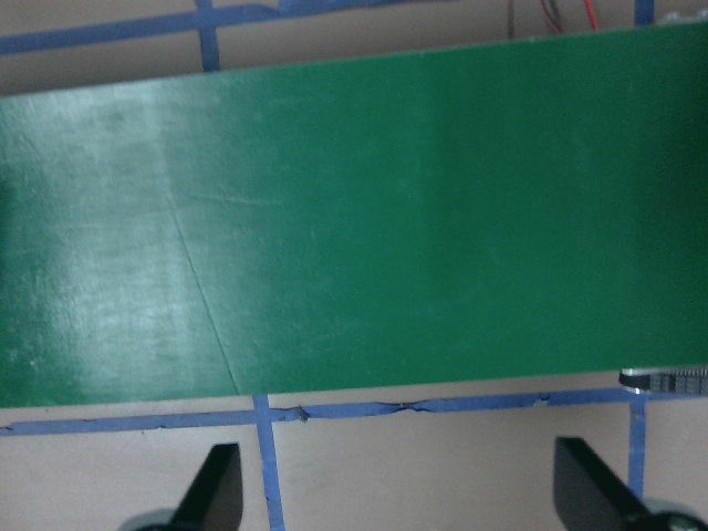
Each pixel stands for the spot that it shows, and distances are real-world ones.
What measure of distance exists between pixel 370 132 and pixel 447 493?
23.4 cm

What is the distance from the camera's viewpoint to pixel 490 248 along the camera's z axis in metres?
0.238

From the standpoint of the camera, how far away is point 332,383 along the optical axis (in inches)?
10.15

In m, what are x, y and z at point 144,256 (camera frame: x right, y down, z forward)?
(-0.108, -0.004, 0.258)

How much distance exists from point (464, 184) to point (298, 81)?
0.294 ft

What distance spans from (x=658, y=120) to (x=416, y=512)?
26.8 cm

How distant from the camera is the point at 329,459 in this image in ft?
1.089

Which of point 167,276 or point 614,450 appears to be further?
point 614,450

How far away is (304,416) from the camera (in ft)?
1.083

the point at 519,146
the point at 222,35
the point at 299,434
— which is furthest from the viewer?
the point at 299,434

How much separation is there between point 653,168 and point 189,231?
0.217m

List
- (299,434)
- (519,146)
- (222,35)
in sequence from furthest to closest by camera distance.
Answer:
(299,434) → (222,35) → (519,146)

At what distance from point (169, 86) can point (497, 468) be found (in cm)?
28.7

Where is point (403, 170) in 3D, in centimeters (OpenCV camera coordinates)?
(2.1, -4.3, 23.6)

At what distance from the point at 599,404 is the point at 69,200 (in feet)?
1.036

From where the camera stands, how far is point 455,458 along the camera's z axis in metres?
0.323

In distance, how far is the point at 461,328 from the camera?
247 millimetres

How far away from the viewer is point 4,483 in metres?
0.363

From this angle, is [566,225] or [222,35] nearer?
[566,225]

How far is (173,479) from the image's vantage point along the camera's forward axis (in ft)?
1.139

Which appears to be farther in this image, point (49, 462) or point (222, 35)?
point (49, 462)

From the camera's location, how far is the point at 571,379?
306 millimetres

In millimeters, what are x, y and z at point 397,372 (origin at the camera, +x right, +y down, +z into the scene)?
(19, 53, 254)
